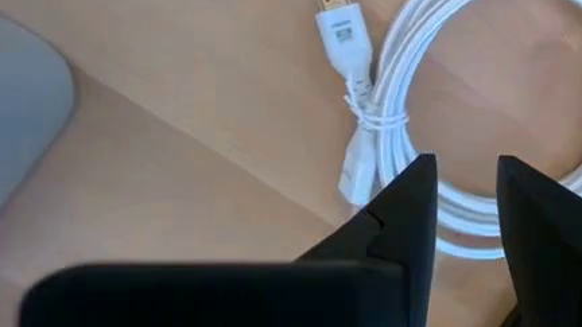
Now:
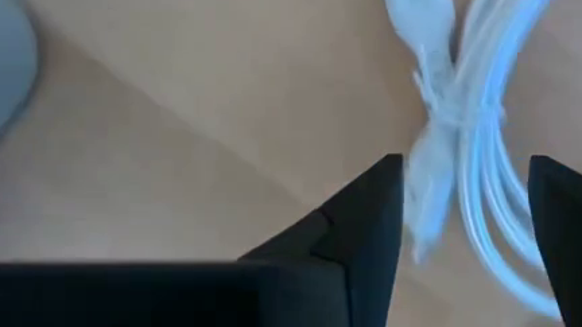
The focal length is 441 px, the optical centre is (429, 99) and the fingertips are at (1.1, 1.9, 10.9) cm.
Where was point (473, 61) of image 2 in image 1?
[386, 85]
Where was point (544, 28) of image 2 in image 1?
[434, 59]
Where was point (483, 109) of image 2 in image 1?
[393, 117]
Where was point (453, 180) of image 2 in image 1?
[375, 164]
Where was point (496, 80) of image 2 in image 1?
[401, 97]
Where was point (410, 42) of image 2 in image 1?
[342, 74]
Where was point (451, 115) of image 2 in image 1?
[372, 122]
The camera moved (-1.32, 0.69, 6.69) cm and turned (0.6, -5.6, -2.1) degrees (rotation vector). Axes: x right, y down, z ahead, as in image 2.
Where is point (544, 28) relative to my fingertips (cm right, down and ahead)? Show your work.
Match in image 1: (434, 59)
Lens distortion: small
With the camera's turn undone = (434, 59) rotated by (-0.6, 5.6, 2.1) degrees = (479, 64)
Disparity in x = 479 - 544 = -65 px
Pixels from centre = 479 - 429 = 50 px
Depth = (focal length · move right - pixels from centre · move ahead) / disparity = (441 · (-1.32) - 50 · 6.69) / (-65) = (-582.12 - 334.5) / (-65) = -916.62 / (-65) = 14.1 cm
Right of the camera = (x - centre x) · depth / focal length = (544 - 429) · 14.1 / 441 = 3.7 cm
Down from the camera = (y - centre y) · depth / focal length = (28 - 99) · 14.1 / 441 = -2.3 cm
From the fingertips = (right, down, depth) - fingertips = (3.7, -2.3, 14.1) - (1.1, 1.9, 10.9) = (2.6, -4.2, 3.2) cm
Would the fingertips close on that exact spot? no
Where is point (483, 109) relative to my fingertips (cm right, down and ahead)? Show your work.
Match in image 1: (393, 117)
Lens distortion: small
With the camera's turn undone = (393, 117) rotated by (-0.6, 5.6, 2.1) degrees = (435, 121)
Disparity in x = 435 - 483 = -48 px
Pixels from centre = 435 - 429 = 6 px
Depth = (focal length · move right - pixels from centre · move ahead) / disparity = (441 · (-1.32) - 6 · 6.69) / (-48) = (-582.12 - 40.14) / (-48) = -622.26 / (-48) = 13.0 cm
Right of the camera = (x - centre x) · depth / focal length = (483 - 429) · 13.0 / 441 = 1.6 cm
Down from the camera = (y - centre y) · depth / focal length = (109 - 99) · 13.0 / 441 = 0.3 cm
From the fingertips = (right, down, depth) - fingertips = (1.6, 0.3, 13.0) - (1.1, 1.9, 10.9) = (0.5, -1.6, 2.1) cm
Would the fingertips close on that exact spot? no
